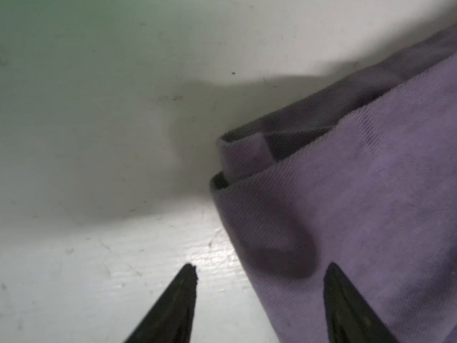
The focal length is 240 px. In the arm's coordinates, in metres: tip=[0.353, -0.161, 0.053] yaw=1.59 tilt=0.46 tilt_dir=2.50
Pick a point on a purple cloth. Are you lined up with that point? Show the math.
Purple cloth: at (422, 175)
Where the gripper would land: (239, 229)
Offset right in the image ≈ 0.102 m
Offset up in the image ≈ 0.026 m
Image right, in the arm's axes = (cos(yaw), sin(yaw)) = (cos(1.59), sin(1.59)) = (-0.019, 1.000)
Image up, in the arm's axes = (-sin(yaw), cos(yaw)) = (-1.000, -0.019)
Move = offset right · image right + offset up · image up = 0.102 · (-0.019, 1.000) + 0.026 · (-1.000, -0.019) = (-0.028, 0.102) m
Goal = tip + move = (0.353, -0.161) + (-0.028, 0.102) = (0.325, -0.059) m
Distance to move = √((-0.028)² + 0.102²) = 0.106 m
Lined up (within 0.02 m)? 0.106 ≥ 0.02, so no
